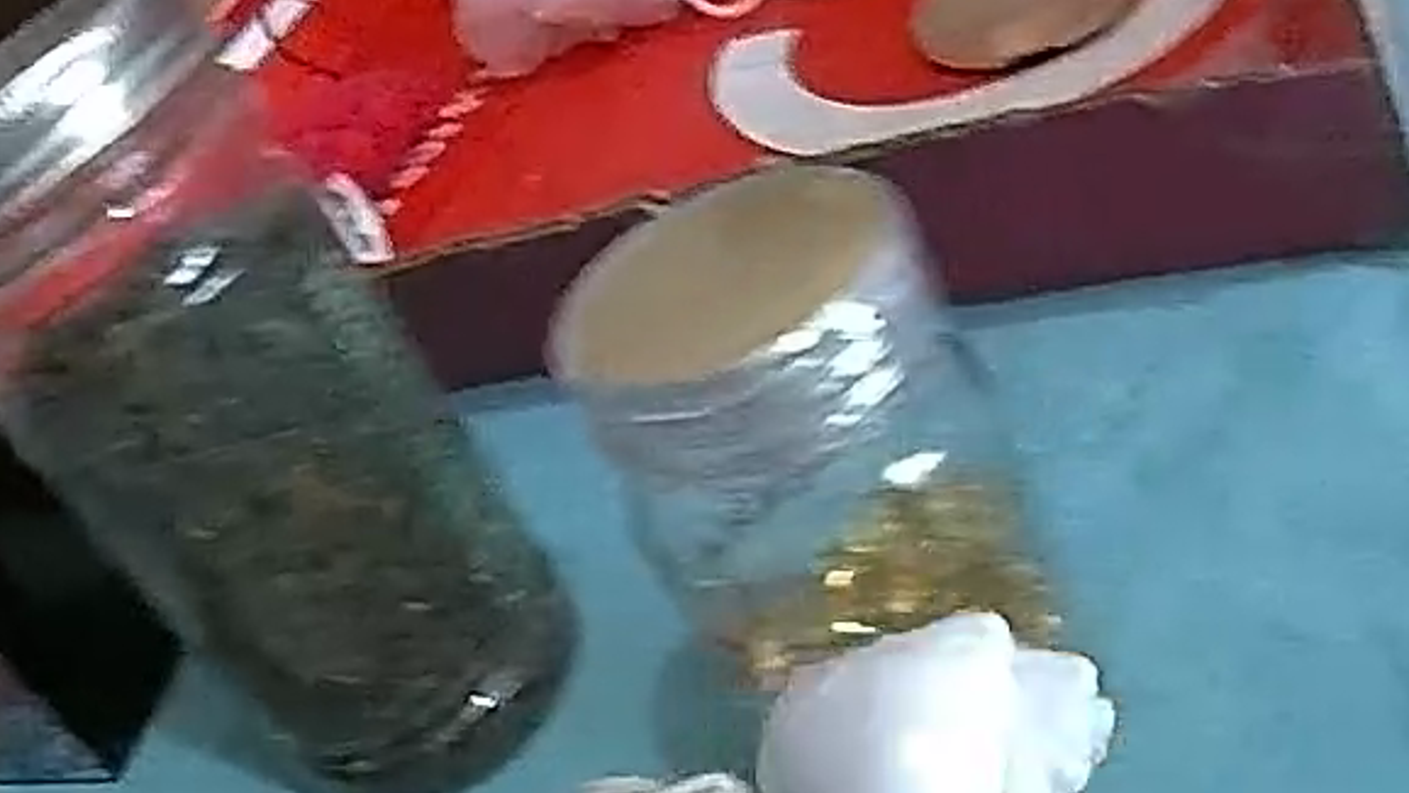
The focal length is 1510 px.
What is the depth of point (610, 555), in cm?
25.8
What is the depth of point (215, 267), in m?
0.177
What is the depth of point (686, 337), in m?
0.151
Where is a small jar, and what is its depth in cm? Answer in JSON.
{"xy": [776, 381], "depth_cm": 14.6}
